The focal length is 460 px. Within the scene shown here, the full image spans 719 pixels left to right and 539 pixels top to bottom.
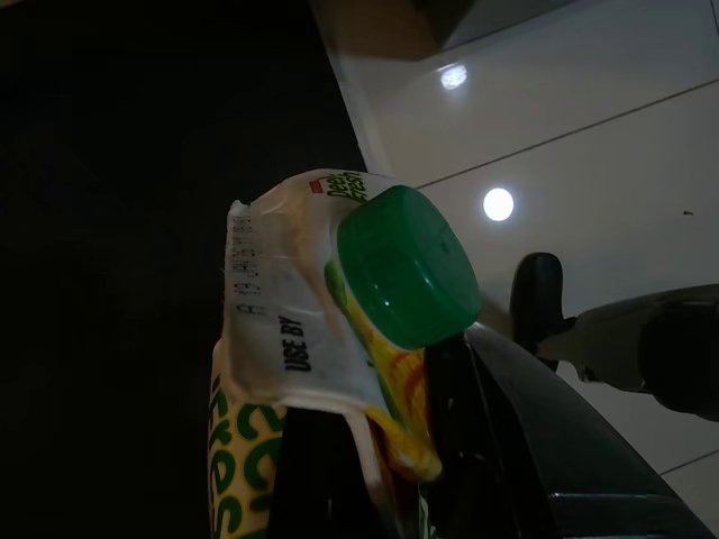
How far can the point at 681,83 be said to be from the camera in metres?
0.665

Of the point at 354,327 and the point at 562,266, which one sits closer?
the point at 354,327

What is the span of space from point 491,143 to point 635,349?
1.200 ft

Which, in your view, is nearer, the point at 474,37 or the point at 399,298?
the point at 399,298

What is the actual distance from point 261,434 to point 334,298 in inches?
1.02

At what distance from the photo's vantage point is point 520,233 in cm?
64.5

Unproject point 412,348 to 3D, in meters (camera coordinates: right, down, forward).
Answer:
(0.009, 0.014, 0.078)

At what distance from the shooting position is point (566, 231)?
2.127 ft

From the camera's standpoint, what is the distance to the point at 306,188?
10.2 cm

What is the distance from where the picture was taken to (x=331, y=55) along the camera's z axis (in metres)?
0.621

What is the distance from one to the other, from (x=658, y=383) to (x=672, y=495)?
312 millimetres

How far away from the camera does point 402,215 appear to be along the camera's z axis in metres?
0.074

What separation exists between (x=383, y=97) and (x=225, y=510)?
2.014 feet

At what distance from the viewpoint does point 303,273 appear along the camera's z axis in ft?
0.248

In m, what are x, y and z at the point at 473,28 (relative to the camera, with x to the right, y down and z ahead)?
(0.148, -0.318, 0.611)

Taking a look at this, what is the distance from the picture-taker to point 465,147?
2.095ft

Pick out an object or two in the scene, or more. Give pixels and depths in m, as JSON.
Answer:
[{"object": "juice carton", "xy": [303, 338], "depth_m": 0.066}]
